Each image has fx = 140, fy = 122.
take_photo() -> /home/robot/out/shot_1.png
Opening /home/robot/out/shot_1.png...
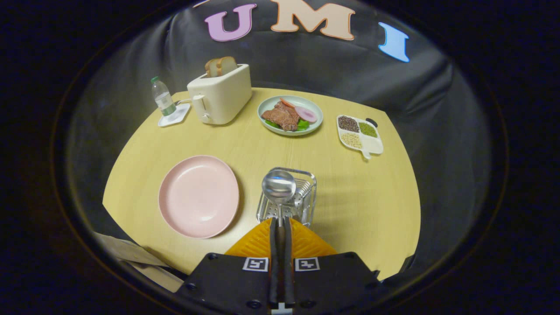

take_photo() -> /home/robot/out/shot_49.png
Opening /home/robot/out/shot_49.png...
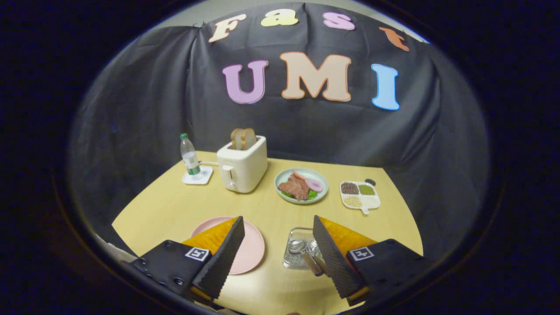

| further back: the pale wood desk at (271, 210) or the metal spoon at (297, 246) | The pale wood desk. |
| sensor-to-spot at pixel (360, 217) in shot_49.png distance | 393 mm. |
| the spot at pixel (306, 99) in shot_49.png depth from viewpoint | 647 mm. |
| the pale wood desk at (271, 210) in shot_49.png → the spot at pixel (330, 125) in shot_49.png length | 546 mm. |
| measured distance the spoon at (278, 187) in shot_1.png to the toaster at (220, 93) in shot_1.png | 318 mm. |
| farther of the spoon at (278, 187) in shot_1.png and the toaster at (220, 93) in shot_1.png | The toaster. |
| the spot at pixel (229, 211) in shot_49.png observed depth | 427 mm. |
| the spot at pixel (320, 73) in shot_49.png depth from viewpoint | 552 mm. |
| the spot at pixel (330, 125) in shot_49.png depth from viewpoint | 689 mm. |
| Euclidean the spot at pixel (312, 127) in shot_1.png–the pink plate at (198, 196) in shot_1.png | 367 mm. |
